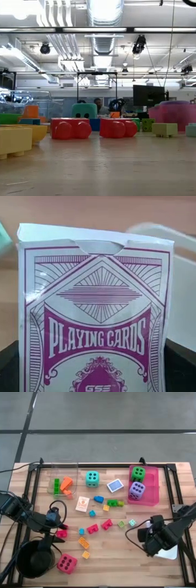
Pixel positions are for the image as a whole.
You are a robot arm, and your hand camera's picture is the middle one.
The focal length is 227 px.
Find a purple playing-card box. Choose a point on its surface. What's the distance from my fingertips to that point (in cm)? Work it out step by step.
Where the fingertips would meet: pixel (95, 352), depth ≈ 10.9 cm
Purple playing-card box: pixel (94, 329), depth ≈ 8.6 cm
Forward = object depth - fingertip depth = 8.6 - 10.9 = -2.3 cm
Right of the fingertips ≈ -0.3 cm
Down from the fingertips ≈ -1.3 cm
Straight-line distance = √(forward² + right² + down²) = √((-2.3)² + (-0.3)² + (-1.3)²) = 2.7 cm
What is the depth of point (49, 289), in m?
0.08
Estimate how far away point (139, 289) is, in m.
0.09
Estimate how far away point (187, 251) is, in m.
0.23
